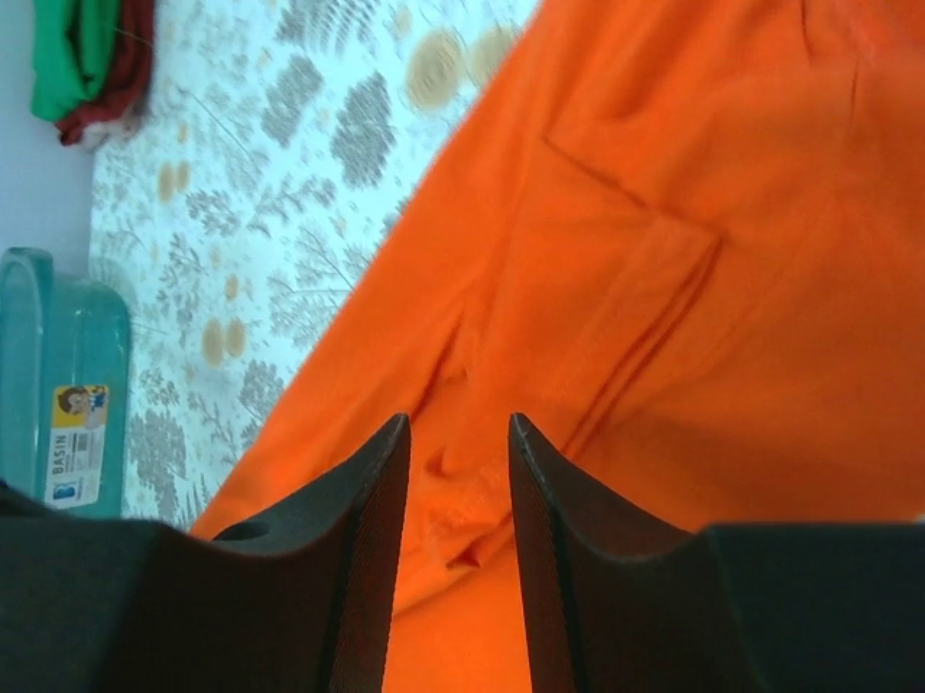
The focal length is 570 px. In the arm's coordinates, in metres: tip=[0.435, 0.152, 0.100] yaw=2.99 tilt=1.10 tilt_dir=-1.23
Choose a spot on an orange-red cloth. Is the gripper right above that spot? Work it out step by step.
Orange-red cloth: pixel (659, 251)
Spot straight below the gripper: (618, 408)
Error right in the picture ≈ 0.020 m
Error up in the picture ≈ 0.056 m
Picture right, in the arm's axes = (cos(yaw), sin(yaw)) = (cos(2.99), sin(2.99)) = (-0.989, 0.151)
Picture up, in the arm's axes = (-sin(yaw), cos(yaw)) = (-0.151, -0.989)
Move = error right · picture right + error up · picture up = 0.020 · (-0.989, 0.151) + 0.056 · (-0.151, -0.989) = (-0.028, -0.052) m
Target = tip + move = (0.435, 0.152) + (-0.028, -0.052) = (0.407, 0.100) m
Distance to move = √((-0.028)² + (-0.052)²) = 0.059 m
Lined up (within 0.02 m)? 0.059 ≥ 0.02, so no
